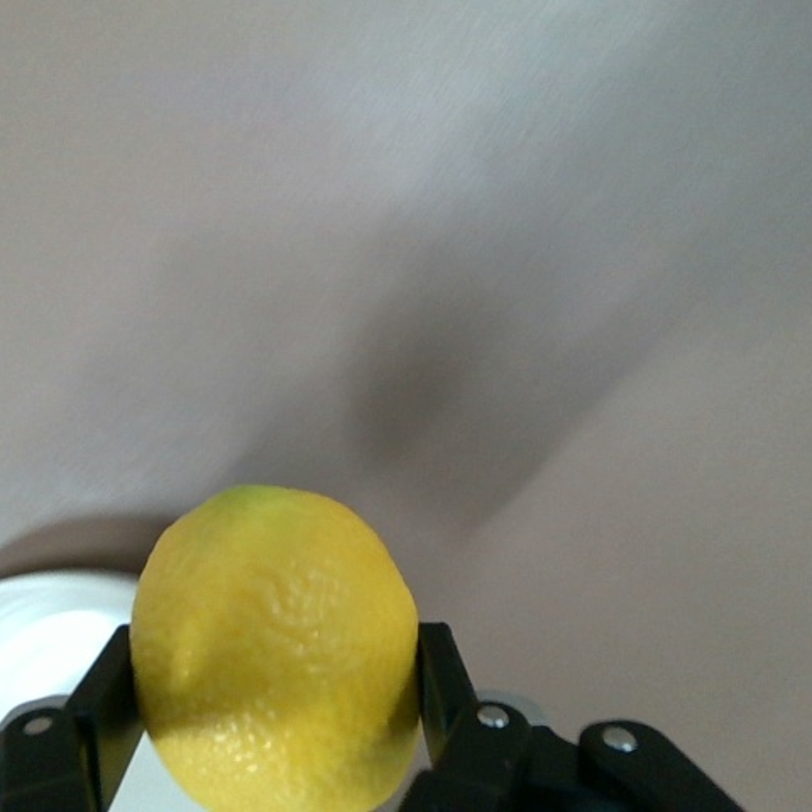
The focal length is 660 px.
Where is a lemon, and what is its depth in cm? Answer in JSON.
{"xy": [276, 613], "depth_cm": 12.4}
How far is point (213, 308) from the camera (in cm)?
23.1
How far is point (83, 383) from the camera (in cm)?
24.2
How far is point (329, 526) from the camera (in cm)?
13.8
